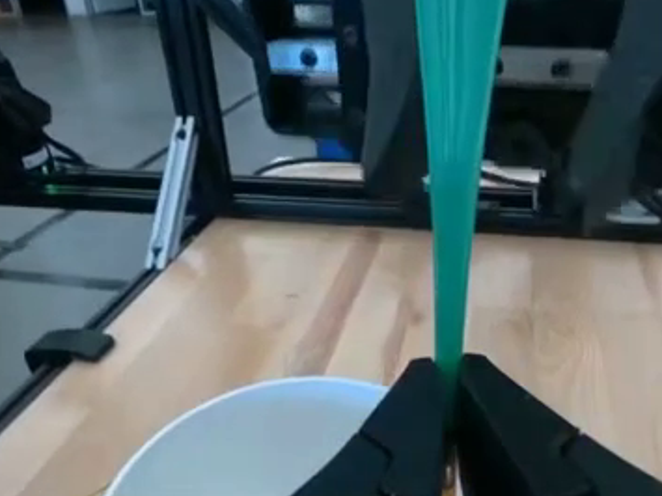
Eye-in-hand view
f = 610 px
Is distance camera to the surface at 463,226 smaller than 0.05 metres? Nope
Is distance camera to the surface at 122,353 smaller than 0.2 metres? Nope
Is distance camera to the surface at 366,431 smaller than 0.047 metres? Nope
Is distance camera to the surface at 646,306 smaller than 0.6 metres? Yep
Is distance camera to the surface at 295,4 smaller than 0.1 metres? Nope
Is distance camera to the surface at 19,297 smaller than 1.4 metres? Nope
